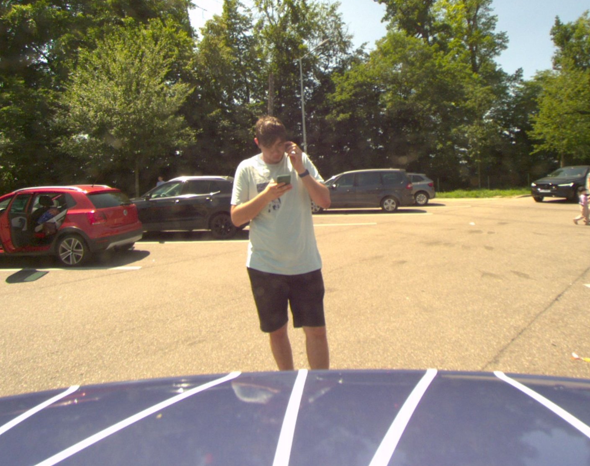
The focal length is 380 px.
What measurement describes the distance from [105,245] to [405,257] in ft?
18.5

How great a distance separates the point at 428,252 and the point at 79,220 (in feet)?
22.3

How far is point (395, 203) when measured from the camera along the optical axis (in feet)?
47.3

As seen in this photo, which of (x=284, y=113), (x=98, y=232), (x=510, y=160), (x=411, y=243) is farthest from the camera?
(x=510, y=160)

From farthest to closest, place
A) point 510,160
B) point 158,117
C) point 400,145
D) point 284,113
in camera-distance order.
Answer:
point 510,160, point 400,145, point 284,113, point 158,117

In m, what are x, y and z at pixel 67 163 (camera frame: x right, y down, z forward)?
(-12.12, -3.74, 20.39)

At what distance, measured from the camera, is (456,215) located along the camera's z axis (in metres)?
13.9

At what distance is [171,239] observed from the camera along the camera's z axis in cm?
1076

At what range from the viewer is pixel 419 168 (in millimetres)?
29501

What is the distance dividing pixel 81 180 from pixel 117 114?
7253 millimetres

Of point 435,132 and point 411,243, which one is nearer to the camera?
point 411,243

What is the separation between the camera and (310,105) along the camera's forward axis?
1044 inches

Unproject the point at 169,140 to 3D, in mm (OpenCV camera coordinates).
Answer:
(-5353, -3999, 16172)

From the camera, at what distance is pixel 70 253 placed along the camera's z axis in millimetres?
6966

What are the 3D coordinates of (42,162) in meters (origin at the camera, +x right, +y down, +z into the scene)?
(-13.32, -3.80, 20.17)

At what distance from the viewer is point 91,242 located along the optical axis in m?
6.94

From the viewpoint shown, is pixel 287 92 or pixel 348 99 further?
pixel 287 92

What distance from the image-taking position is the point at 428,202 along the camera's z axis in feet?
56.0

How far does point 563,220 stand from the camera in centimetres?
1204

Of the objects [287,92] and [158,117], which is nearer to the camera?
[158,117]

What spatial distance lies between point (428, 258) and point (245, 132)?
1697 cm

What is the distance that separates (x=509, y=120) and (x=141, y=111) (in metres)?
31.5

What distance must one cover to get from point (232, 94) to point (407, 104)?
40.9 feet
